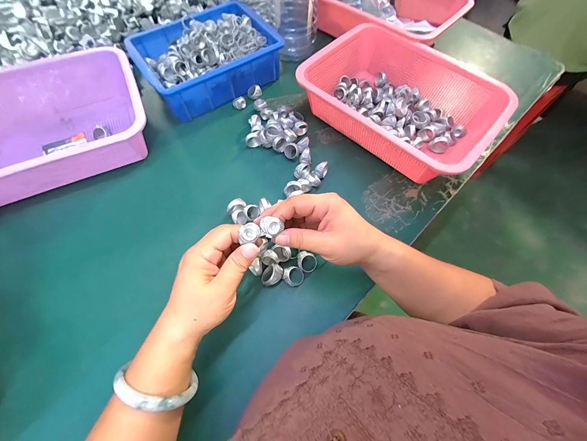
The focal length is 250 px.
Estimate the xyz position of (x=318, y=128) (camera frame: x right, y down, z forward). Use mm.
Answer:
(46, -170, 457)

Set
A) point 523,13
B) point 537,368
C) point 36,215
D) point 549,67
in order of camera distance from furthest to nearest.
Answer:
point 523,13, point 549,67, point 36,215, point 537,368

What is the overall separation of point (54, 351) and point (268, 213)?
31.6 centimetres

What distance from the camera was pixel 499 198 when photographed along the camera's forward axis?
4.214 ft

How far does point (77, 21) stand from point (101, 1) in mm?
63

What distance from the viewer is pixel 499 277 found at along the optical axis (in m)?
1.165

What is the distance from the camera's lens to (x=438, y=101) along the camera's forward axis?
45.5 centimetres

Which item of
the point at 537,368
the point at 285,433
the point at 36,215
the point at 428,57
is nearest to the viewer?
the point at 537,368

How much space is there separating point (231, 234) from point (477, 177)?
1.429 metres

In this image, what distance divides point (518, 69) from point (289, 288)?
25.36 inches

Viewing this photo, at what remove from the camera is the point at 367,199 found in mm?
394

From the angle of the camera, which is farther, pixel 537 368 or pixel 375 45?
pixel 375 45

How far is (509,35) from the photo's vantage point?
0.844m

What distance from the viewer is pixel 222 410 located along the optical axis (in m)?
0.282

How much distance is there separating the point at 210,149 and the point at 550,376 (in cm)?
46.3

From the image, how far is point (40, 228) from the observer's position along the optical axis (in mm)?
374

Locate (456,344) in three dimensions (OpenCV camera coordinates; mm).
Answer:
(125, 96, 191)

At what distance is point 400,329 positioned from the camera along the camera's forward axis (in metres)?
0.228

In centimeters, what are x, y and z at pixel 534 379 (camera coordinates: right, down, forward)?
(14.9, 9.8, 15.3)

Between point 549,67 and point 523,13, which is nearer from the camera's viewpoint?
point 549,67

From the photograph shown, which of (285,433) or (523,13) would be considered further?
(523,13)

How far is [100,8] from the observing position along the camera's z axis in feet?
1.613

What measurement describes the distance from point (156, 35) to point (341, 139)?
0.398 metres
